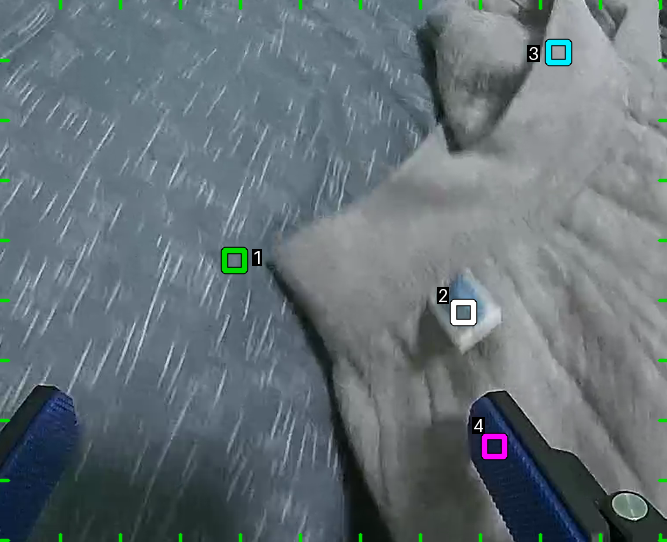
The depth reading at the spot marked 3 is seven inches.
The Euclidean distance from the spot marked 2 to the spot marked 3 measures five inches.
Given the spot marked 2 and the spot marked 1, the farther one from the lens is the spot marked 1.
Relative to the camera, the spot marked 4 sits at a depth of four inches.
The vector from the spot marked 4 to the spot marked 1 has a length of four inches.
